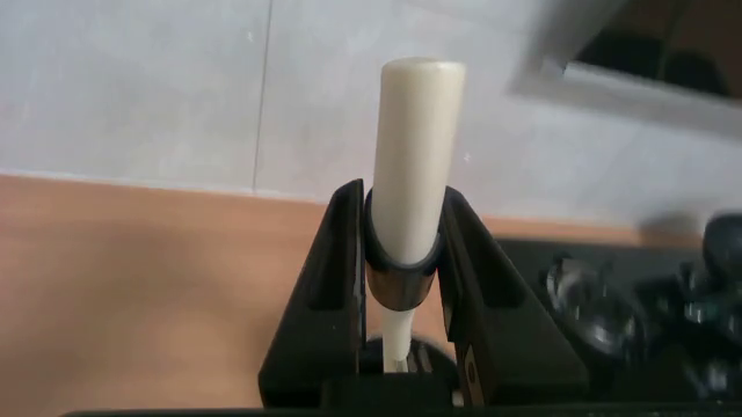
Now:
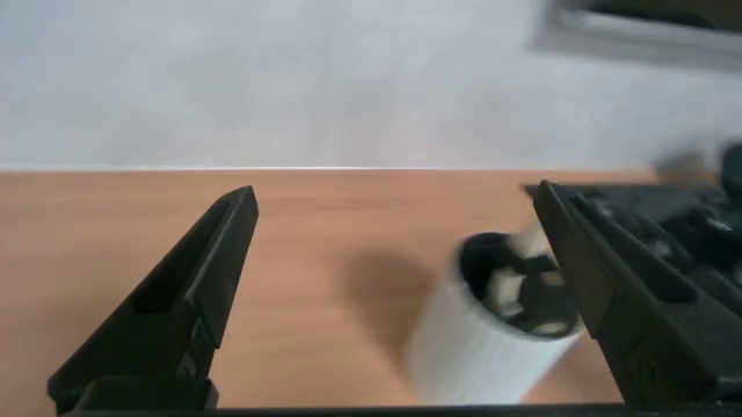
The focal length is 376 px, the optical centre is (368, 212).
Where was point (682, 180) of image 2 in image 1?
[667, 243]
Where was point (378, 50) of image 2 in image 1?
[326, 73]
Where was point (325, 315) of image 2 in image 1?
[196, 387]
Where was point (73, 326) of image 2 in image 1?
out of view
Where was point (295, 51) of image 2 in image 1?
[225, 63]
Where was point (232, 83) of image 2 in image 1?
[152, 91]
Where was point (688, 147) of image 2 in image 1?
[678, 210]
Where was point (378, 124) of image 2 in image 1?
[326, 152]
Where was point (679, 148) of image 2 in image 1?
[669, 210]
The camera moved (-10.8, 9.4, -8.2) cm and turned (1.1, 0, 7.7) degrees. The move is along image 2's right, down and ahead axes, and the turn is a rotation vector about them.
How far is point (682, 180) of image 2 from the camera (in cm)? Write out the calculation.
In image 1: (667, 243)
Lens distortion: too large to triangulate
Depth by eye ≈ 112.4 cm
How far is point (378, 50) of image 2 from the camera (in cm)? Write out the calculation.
In image 1: (326, 73)
Lens distortion: small
Corrected for the turn = (326, 73) rotated by (-1.1, 0, -7.7) degrees = (309, 88)
Parallax in x = 309 - 378 = -69 px
Pixels from centre = 309 - 368 = -59 px
Depth = (focal length × move right - pixels from centre × move ahead) / parallax = (376 × (-10.8) - (-59) × (-8.2)) / (-69) = (-4060.8 - 483.8) / (-69) = -4544.6 / (-69) = 65.9 cm
